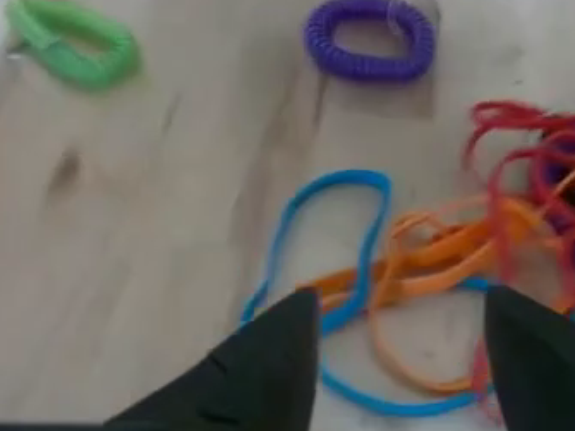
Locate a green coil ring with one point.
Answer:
(72,42)

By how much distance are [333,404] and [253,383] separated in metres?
0.098

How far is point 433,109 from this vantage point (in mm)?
213

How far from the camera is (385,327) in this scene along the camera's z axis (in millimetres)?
168

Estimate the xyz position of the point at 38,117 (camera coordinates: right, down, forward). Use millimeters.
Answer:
(-91, -36, 216)

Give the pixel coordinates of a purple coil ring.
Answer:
(368, 36)

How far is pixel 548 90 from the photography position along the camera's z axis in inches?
8.51

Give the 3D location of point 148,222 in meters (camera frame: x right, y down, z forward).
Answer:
(-0.045, 0.002, 0.191)

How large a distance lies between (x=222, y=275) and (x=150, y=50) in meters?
0.107

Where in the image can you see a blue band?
[359, 291]

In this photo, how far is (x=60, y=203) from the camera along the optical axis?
19.6cm

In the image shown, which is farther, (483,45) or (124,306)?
(483,45)

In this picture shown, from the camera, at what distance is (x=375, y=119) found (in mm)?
211

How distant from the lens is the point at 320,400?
0.519 feet

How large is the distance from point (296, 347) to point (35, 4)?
0.696ft

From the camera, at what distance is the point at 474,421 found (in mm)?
152

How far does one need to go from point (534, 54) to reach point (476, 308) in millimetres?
124

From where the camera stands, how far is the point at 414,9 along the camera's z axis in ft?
0.759

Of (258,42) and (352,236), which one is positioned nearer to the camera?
(352,236)

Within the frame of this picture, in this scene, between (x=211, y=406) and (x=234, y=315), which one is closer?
(x=211, y=406)
